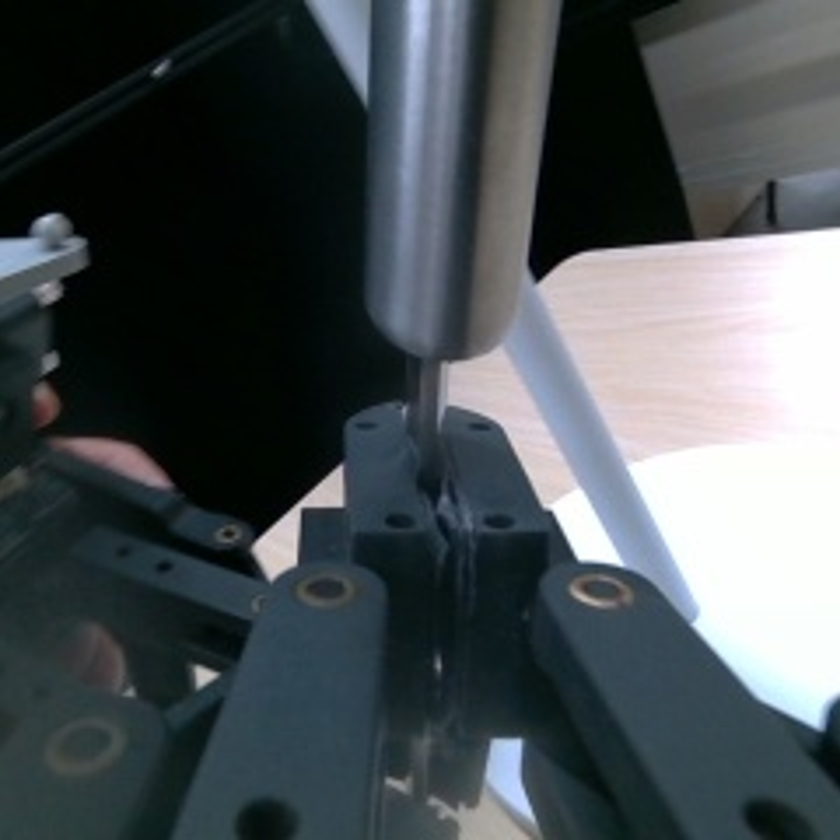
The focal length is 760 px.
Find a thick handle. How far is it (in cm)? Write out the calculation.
Position in the image: (460, 166)
Edge pixels: (370, 179), (534, 182)
Apparent size = sqrt((534 - 370)^2 + (182 - 179)^2) = 164 px
Actual size: about 1.7 cm
Depth = focal length * actual size / apparent size = 760 * 1.7 / 164 = 7.9 cm
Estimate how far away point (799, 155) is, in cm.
155.5
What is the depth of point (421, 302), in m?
0.08
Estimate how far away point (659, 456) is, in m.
0.40
